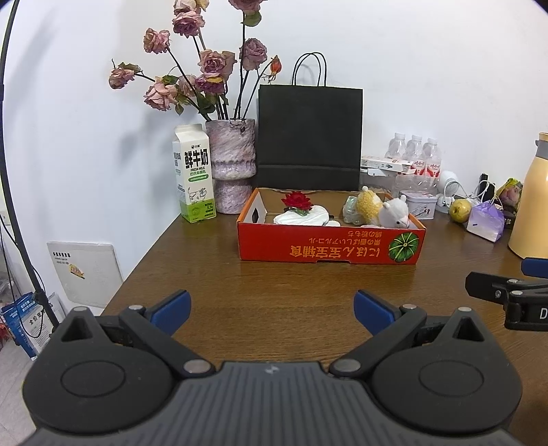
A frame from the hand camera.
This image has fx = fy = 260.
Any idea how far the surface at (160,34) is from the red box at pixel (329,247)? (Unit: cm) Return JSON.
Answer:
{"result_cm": 56.8}
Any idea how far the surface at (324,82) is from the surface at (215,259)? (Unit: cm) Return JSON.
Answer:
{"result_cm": 55.1}
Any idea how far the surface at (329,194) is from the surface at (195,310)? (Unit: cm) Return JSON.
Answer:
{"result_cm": 42.0}
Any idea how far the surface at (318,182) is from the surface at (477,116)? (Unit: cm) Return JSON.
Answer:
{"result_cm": 66.6}
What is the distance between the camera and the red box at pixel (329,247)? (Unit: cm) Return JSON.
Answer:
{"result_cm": 41.2}
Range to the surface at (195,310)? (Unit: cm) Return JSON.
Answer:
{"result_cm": 32.1}
